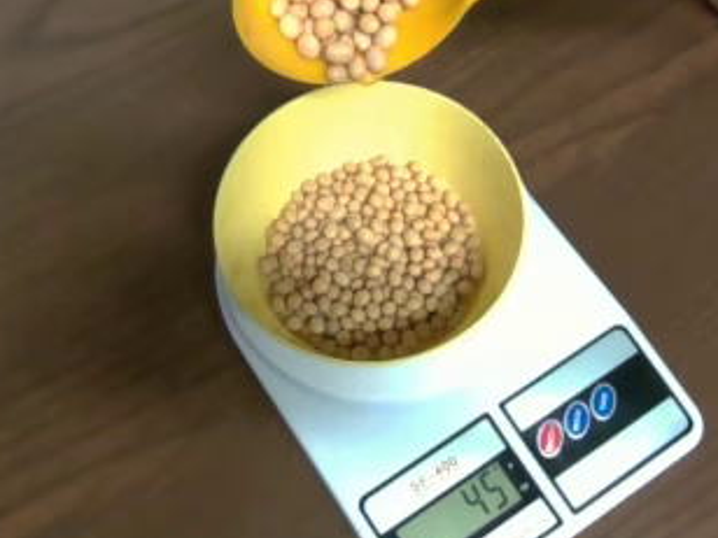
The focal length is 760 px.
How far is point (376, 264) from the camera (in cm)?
31.8
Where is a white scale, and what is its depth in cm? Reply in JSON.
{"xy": [474, 473], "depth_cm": 31.9}
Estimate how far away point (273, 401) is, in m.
0.352
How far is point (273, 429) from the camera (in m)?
0.348
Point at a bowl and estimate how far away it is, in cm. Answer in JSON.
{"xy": [385, 119], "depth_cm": 32.1}
